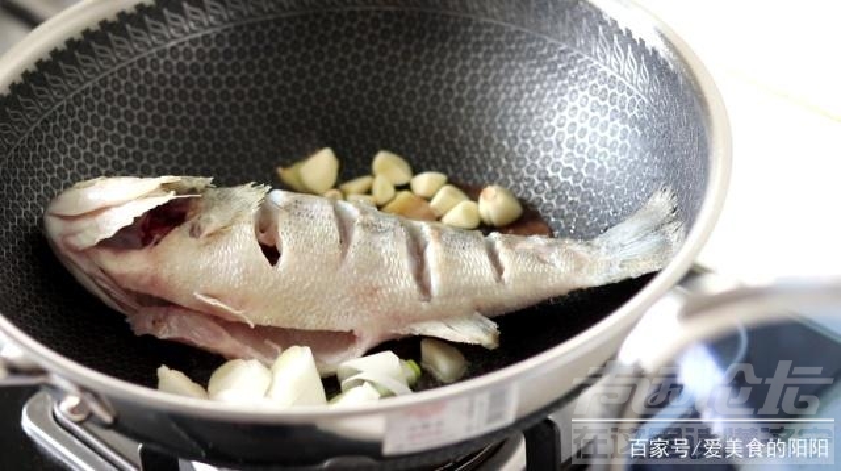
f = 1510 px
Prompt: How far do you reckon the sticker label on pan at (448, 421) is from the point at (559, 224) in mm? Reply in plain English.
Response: Close to 250 mm.

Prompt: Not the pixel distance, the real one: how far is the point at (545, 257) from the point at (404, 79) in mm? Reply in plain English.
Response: Looks like 169 mm.

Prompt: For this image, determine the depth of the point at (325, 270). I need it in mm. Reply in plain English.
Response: 760 mm.

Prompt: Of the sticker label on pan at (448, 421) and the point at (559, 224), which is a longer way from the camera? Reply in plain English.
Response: The farther one is the point at (559, 224).

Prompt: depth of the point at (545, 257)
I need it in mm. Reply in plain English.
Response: It's 772 mm away.

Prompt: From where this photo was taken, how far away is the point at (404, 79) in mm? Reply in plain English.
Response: 884 mm from the camera.

